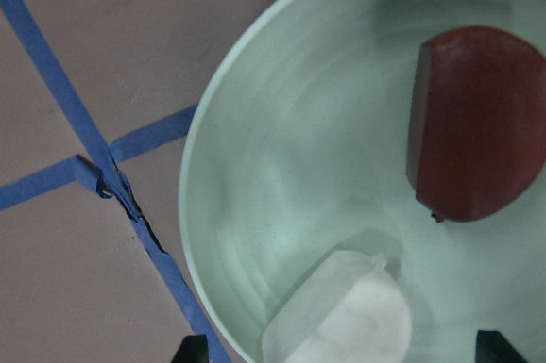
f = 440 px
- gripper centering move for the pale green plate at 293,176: left: 0.017 meters; up: 0.060 meters
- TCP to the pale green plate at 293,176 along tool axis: 0.025 meters
